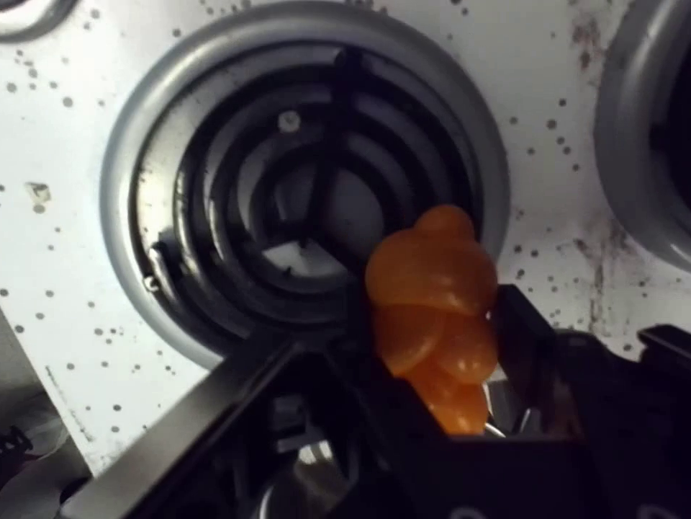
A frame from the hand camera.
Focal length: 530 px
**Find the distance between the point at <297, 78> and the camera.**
158 millimeters

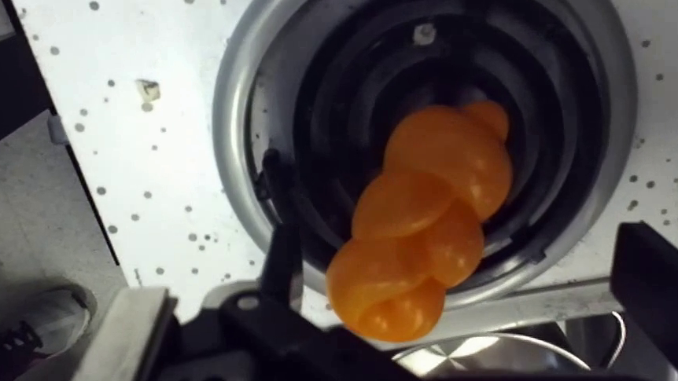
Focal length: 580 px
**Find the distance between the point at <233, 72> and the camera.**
177 millimeters

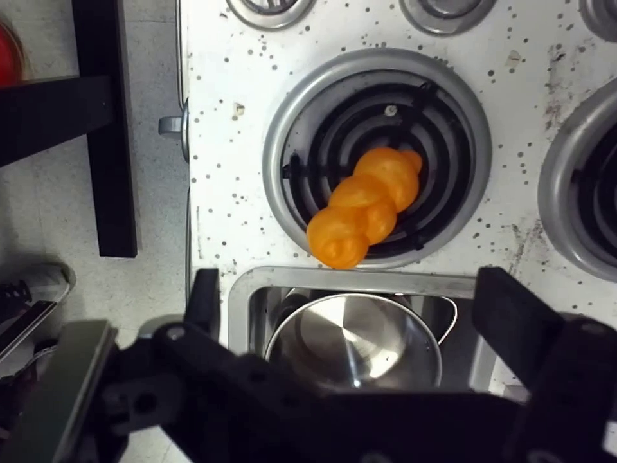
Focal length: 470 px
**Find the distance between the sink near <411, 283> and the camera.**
323 millimeters

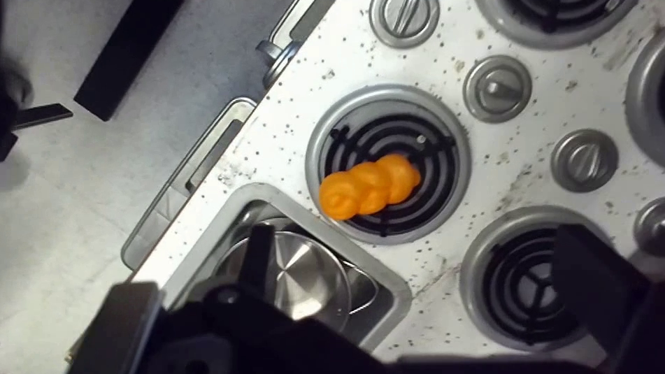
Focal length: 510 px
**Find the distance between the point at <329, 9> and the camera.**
394 millimeters

